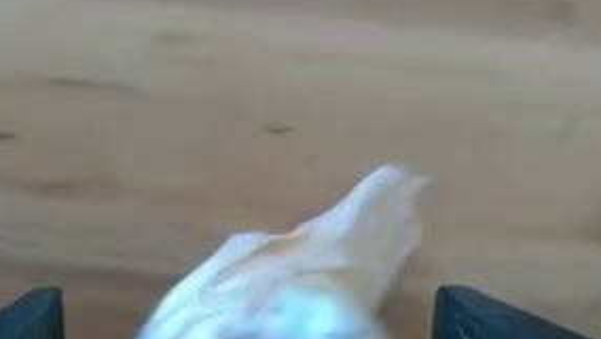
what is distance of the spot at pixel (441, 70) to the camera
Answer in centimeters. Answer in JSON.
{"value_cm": 16.0}
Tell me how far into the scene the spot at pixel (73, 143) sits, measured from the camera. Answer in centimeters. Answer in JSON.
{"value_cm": 14.0}
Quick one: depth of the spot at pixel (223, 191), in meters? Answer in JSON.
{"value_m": 0.143}
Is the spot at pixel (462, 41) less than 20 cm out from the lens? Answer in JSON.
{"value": true}
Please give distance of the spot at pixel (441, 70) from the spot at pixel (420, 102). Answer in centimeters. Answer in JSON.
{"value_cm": 0.9}
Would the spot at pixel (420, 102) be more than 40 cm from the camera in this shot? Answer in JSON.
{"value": false}
